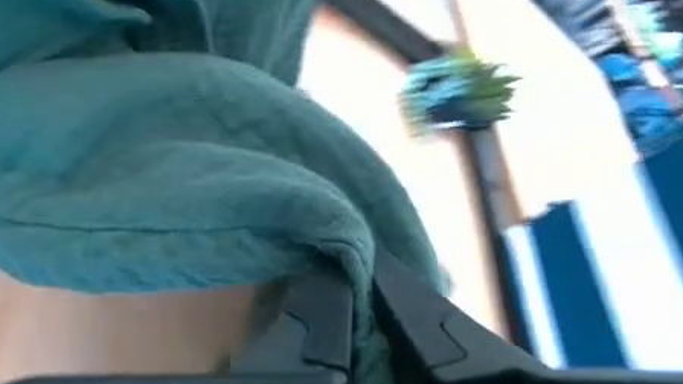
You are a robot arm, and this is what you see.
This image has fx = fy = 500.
What's the as-the-crow-flies distance from the point at column 587, row 308 to the point at column 394, row 360 in cm?
approximately 50.8 centimetres
Estimate the distance between the camera and the point at column 587, row 308. Measure in cm.
approximately 51.4 centimetres
Which is the closer of the two, the point at column 583, row 67 or the point at column 221, row 217?
the point at column 221, row 217
What's the depth of the point at column 78, row 348 in this frame in cm?
approximately 25.4 centimetres
Pick the nearer of the point at column 677, row 90 and the point at column 221, row 243.
the point at column 221, row 243
